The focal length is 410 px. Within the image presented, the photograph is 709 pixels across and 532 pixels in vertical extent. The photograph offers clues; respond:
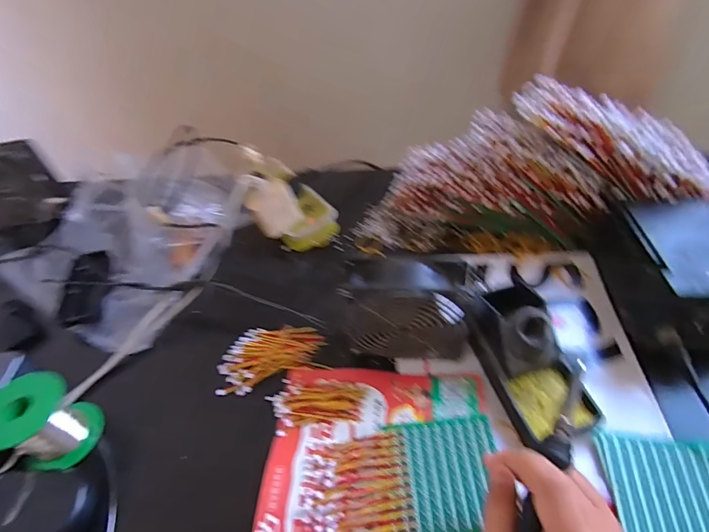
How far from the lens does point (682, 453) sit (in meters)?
0.36

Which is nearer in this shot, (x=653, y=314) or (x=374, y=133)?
(x=653, y=314)

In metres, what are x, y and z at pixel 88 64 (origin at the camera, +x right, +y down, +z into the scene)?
(-0.489, -0.372, 0.756)

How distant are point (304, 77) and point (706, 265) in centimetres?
91.1

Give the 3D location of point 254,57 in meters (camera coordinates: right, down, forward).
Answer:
(-0.237, -0.491, 0.967)

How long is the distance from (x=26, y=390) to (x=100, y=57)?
668mm

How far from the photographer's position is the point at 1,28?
616mm

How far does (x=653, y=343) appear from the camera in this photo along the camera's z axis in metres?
0.41

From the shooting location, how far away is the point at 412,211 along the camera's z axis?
588 millimetres

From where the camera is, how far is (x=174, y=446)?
470 mm

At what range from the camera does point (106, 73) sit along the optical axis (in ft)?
2.58

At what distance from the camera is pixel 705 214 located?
1.433ft

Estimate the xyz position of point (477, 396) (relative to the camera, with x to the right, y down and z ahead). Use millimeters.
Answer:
(121, 128, 405)

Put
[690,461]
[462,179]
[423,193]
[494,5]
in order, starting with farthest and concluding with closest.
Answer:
[494,5] > [423,193] > [462,179] > [690,461]

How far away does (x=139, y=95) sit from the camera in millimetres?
850

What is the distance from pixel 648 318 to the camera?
0.42 m

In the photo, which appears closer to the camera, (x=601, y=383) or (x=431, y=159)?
(x=601, y=383)

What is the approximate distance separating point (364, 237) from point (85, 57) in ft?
2.07

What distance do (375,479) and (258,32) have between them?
963mm

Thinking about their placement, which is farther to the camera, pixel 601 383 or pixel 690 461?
pixel 601 383

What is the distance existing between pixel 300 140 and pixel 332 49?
231 millimetres

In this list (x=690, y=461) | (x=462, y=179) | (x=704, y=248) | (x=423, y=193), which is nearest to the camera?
(x=690, y=461)

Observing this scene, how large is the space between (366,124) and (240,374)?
80.7 centimetres
